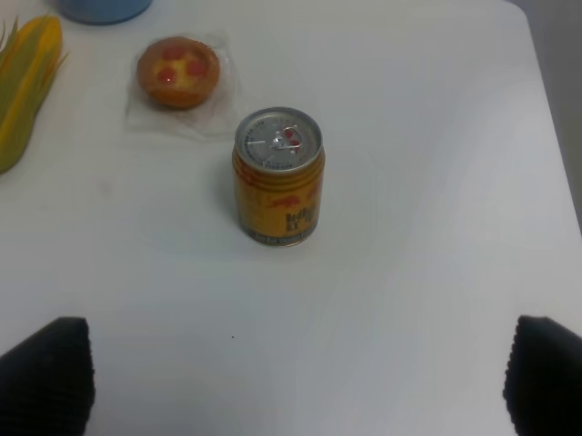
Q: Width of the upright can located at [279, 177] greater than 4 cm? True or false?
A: true
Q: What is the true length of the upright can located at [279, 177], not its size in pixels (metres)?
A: 0.104 m
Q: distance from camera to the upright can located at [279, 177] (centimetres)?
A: 35.9 cm
